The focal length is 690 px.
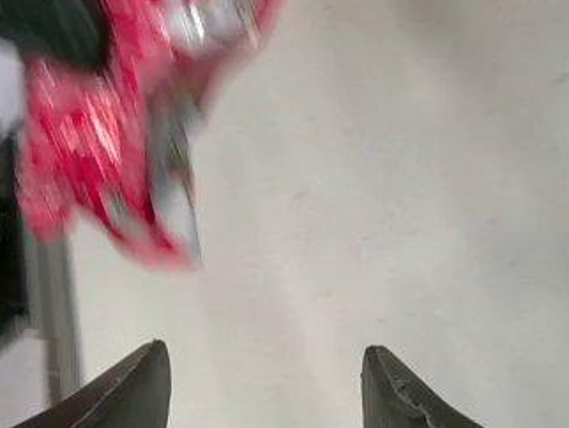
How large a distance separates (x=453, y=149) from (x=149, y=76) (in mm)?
224

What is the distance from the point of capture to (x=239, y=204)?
43.2 cm

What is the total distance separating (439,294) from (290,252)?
0.323ft

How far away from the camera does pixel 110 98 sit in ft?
0.52

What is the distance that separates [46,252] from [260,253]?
245mm

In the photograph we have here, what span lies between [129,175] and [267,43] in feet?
1.10

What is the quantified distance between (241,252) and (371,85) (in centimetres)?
12.2

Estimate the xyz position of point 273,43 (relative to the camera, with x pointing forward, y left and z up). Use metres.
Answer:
(0.469, 0.007, 0.111)

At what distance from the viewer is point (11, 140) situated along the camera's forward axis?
666 millimetres

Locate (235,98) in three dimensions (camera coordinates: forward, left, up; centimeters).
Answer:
(47.3, 3.2, 7.6)

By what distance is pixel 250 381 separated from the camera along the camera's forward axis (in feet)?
1.23

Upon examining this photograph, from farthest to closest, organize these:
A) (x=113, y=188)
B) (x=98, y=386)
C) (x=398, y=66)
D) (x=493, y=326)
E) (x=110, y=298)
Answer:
1. (x=110, y=298)
2. (x=398, y=66)
3. (x=493, y=326)
4. (x=113, y=188)
5. (x=98, y=386)

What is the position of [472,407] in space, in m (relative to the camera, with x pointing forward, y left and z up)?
(0.290, -0.081, -0.083)

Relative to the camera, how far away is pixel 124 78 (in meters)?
0.16

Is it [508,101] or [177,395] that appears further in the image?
[177,395]

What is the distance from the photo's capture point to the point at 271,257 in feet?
1.31

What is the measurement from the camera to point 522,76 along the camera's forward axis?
337 mm

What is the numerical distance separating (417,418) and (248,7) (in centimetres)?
10.0

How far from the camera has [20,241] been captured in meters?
0.58

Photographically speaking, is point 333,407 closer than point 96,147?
No

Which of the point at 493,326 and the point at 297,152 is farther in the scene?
the point at 297,152

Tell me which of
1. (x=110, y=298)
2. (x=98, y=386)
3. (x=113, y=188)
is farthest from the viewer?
(x=110, y=298)

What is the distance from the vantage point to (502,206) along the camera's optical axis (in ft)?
1.04
